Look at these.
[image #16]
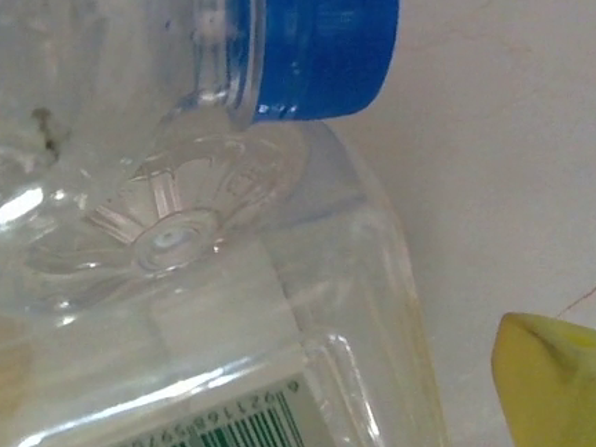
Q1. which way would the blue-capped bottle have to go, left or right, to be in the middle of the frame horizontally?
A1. Right

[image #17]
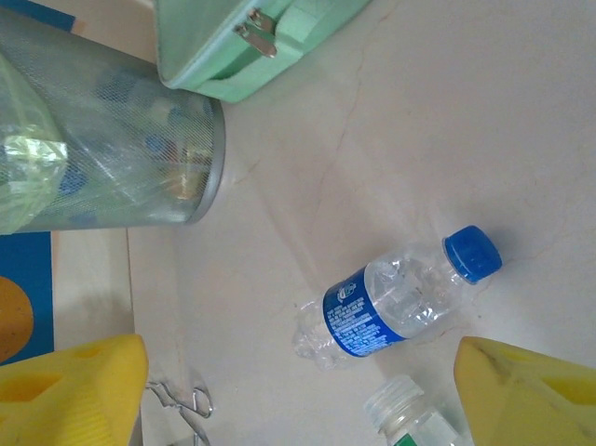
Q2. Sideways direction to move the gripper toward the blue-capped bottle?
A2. Right

